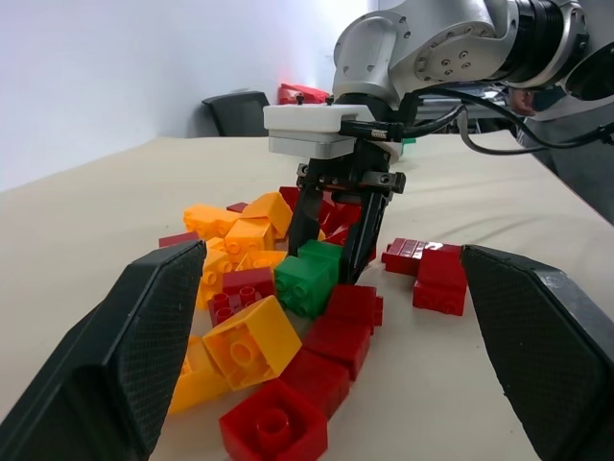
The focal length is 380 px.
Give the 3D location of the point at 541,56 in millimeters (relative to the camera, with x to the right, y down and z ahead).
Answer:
(162, -121, 255)

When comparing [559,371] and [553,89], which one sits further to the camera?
[553,89]

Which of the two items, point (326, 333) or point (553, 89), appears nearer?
point (326, 333)

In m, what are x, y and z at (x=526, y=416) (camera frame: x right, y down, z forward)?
(0.044, 0.036, 0.073)

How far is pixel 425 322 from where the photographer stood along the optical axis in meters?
0.243

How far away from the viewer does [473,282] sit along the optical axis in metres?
0.098

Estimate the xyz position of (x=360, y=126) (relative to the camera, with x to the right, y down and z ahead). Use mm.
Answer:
(28, -54, 192)

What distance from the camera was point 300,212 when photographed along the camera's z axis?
0.888ft

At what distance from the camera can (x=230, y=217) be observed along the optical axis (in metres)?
0.328

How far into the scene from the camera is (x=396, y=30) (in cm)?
25.1

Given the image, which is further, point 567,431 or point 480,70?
point 480,70

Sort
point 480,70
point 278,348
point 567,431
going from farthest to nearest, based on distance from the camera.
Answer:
point 480,70 > point 278,348 > point 567,431

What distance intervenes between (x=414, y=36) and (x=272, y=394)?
8.91 inches

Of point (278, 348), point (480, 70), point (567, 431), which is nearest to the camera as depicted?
point (567, 431)

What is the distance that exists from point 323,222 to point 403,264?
0.084m

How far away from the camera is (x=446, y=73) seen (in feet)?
0.825

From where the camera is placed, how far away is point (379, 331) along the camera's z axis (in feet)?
0.785

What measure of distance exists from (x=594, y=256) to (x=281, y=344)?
27.7 centimetres

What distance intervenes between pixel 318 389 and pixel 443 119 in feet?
0.606

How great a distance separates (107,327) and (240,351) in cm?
11.6

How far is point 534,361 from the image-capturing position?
70mm

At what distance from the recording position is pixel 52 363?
0.058 metres

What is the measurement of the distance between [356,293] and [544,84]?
212mm
